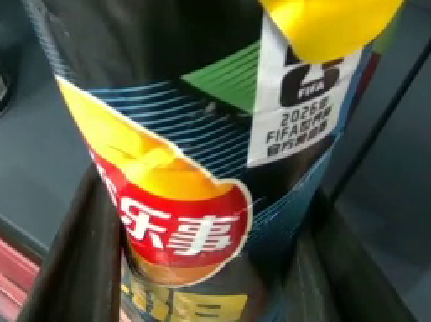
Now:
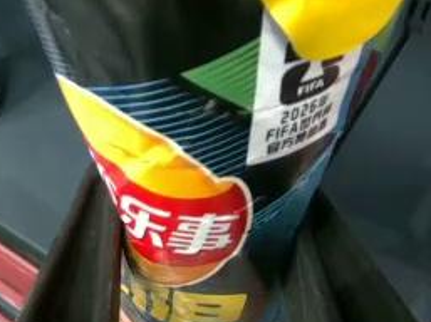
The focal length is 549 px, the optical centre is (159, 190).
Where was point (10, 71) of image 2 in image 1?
[22, 59]
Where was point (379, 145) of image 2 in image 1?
[412, 146]
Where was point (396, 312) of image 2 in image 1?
on the gripper
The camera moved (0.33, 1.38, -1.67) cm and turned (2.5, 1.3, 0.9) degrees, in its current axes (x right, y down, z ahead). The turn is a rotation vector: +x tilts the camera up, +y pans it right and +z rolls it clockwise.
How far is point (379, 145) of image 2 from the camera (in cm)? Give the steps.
Same point in image 1: (412, 146)
Lens distortion: small
With the camera's turn undone = (412, 146) rotated by (-2.5, -1.3, -0.9) degrees = (396, 167)
Disparity in y = 167 - 145 = 22 px
Pixels from centre = 167 - 190 = -23 px
Depth = (focal length · move down - pixels from centre · move ahead) / disparity = (549 · 1.38 - (-23) · (-1.67)) / 22 = (757.62 - 38.41) / 22 = 719.21 / 22 = 32.7 cm
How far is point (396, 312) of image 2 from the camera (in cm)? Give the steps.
Same point in image 1: it moves with the camera, so can't triangulate
Depth ≈ 8.5 cm
